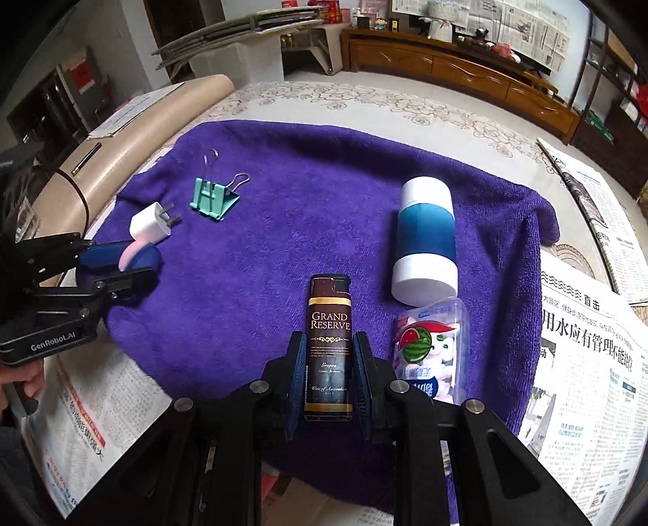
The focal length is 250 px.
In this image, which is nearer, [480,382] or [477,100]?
[480,382]

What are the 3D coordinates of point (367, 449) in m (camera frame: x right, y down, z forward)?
(0.019, 0.087, 0.102)

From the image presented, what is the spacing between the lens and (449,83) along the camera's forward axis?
121.2 centimetres

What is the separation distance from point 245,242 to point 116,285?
0.10 m

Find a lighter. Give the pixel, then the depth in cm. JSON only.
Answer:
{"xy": [329, 344], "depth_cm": 11.2}

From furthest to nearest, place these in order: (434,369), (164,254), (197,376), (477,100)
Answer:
(477,100)
(164,254)
(197,376)
(434,369)

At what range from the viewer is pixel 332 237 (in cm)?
16.4

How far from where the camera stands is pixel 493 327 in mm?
124

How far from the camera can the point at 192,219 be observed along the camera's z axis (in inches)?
7.28

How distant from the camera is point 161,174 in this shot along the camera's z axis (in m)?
0.19

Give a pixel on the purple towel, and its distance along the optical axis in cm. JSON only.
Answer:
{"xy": [304, 194], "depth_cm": 18.6}

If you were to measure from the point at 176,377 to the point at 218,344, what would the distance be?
0.120 feet

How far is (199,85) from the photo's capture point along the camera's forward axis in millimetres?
309

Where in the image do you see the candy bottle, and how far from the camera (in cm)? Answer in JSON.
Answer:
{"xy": [433, 356], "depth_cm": 9.5}

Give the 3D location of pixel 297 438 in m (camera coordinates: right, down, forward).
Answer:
(-0.016, 0.083, 0.107)

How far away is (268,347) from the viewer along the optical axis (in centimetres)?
13.3

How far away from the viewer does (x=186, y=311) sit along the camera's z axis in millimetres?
146

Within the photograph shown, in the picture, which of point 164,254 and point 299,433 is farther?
point 164,254

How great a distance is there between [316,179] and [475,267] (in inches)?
5.48

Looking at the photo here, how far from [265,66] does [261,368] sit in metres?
1.57
